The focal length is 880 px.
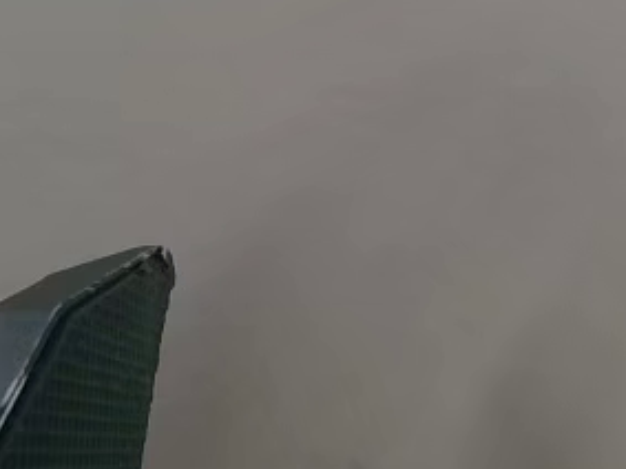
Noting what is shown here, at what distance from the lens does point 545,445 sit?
159 millimetres

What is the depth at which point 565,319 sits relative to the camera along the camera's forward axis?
0.584ft

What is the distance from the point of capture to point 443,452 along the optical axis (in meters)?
0.155

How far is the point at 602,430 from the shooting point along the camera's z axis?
0.527ft

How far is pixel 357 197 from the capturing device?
0.627 feet

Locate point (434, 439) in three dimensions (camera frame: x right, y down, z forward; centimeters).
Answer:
(2.2, 3.6, 15.7)

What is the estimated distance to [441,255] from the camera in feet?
0.608

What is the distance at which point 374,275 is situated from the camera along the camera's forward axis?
17.8 centimetres

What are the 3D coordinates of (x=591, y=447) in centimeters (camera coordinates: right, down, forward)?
(5.1, 3.9, 15.8)

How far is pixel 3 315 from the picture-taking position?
78 millimetres

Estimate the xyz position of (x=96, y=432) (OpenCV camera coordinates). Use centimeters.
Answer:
(-1.9, 1.7, 8.0)

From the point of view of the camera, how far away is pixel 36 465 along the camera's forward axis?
68mm
